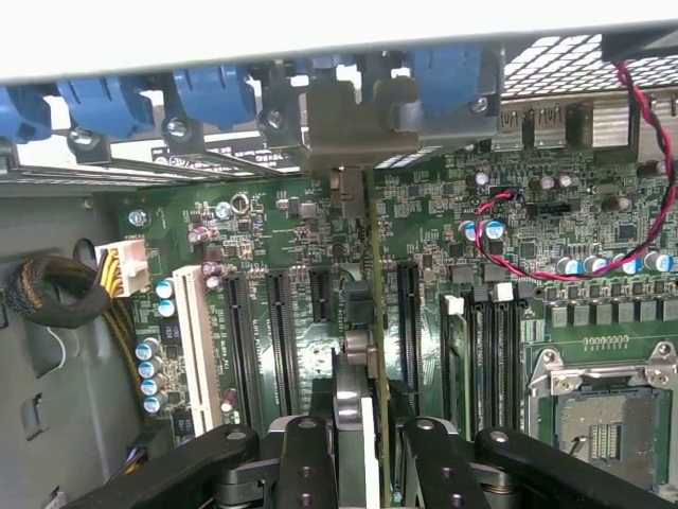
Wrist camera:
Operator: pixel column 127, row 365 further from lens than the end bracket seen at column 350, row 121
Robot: Yep.
